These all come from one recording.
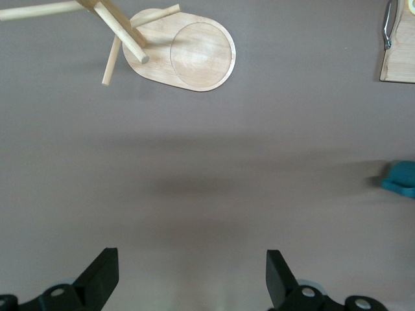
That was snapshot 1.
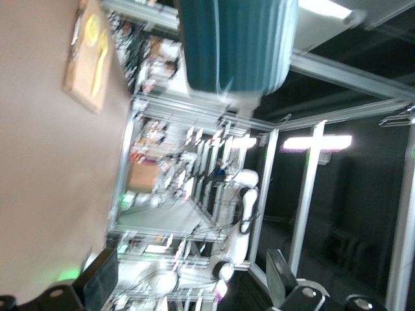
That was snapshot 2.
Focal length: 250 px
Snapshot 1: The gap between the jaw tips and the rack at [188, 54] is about 16.6 inches.
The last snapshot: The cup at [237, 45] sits 8.2 inches from the gripper's fingertips.
